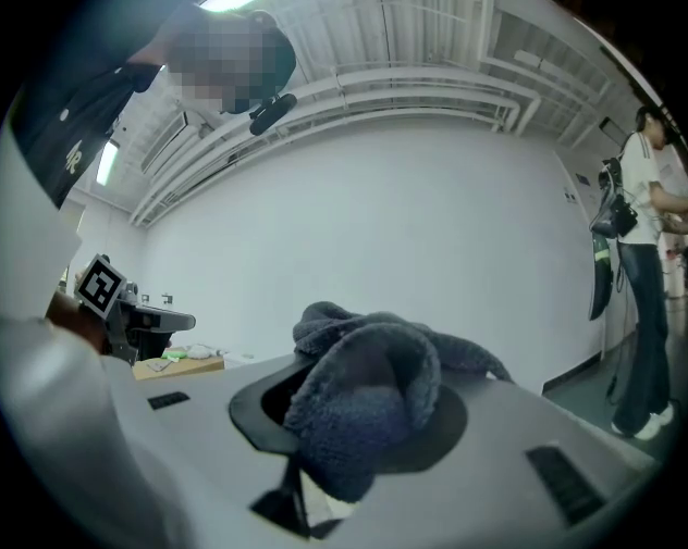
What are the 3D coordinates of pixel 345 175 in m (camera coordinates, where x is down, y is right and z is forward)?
(-0.747, 0.007, 1.126)

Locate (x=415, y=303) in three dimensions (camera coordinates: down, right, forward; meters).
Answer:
(0.164, 0.395, 0.858)

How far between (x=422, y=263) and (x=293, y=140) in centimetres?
170.5

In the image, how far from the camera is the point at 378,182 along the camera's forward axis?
105.0 cm

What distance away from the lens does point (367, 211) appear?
1.028m

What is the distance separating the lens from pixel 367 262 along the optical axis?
96.6 cm

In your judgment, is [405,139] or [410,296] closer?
[410,296]

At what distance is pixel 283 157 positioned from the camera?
135.0 cm

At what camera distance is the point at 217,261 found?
4.309 ft

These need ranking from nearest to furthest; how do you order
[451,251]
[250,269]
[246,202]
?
[451,251], [250,269], [246,202]

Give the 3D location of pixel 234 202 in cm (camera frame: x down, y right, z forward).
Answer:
(-71.1, -109.5, 139.9)

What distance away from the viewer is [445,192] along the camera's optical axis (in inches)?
36.32

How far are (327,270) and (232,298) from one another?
84.7 centimetres

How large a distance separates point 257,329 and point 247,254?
0.592 m

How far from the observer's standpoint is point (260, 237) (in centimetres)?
121.4

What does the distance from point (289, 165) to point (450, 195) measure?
1354 millimetres

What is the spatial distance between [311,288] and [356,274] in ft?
0.971

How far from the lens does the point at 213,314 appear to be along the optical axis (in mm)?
1223

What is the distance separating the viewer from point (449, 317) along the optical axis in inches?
31.44

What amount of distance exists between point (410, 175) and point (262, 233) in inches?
47.02

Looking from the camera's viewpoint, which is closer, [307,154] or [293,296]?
[293,296]

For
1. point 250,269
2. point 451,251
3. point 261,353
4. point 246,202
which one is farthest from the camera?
point 246,202

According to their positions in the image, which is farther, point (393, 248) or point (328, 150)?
point (328, 150)
